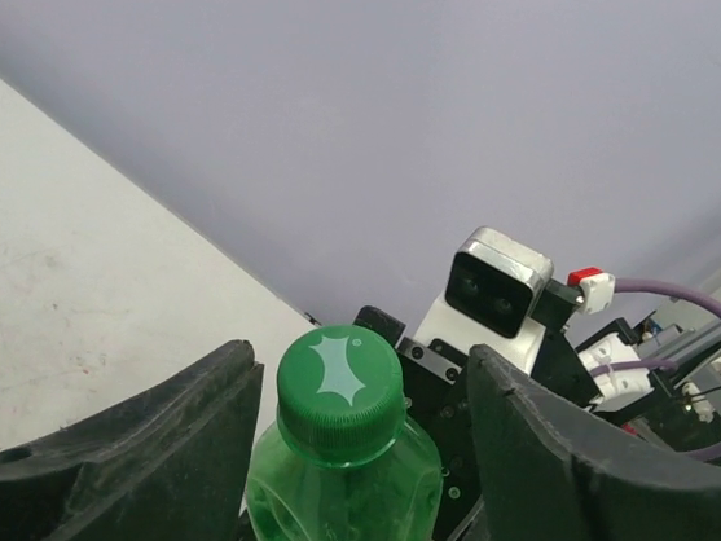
**Question:** Could you estimate how far pixel x=174, y=319 is from the camera in millimetres? A rough figure will do. Reply in plain English.
**Answer:** I'd estimate 621mm.

**Question:** What is the distance between the camera and pixel x=202, y=378 in millimetres? A rough figure will do. Reply in plain English.
**Answer:** Around 110mm.

**Question:** What's the depth of pixel x=465, y=102 in this frame in millimetres? A rough figure will do. Reply in plain English.
**Answer:** The depth is 645mm.

**Question:** What's the as-the-crow-flies distance from pixel x=293, y=56 to pixel x=431, y=482 in millimetres? A rough figure will do. Reply in plain English.
**Answer:** Best guess: 598mm.

**Question:** How far is pixel x=465, y=102 to pixel x=174, y=319 in millimetres? A rough figure will do. Reply in plain English.
**Answer:** 409mm

**Question:** Work out how far pixel x=702, y=355 is from the camera's viewpoint. [millimetres] A rough figure will do. Reply in plain English.
**Answer:** The depth is 659mm.

**Question:** Any idea how far pixel x=202, y=378 is from pixel x=351, y=56 in millimetres? A rough figure will do. Reply in plain English.
**Answer:** 597mm

**Question:** Tell me if pixel x=293, y=56 is nearer to the camera than 400mm. (yes/no)
**Answer:** No

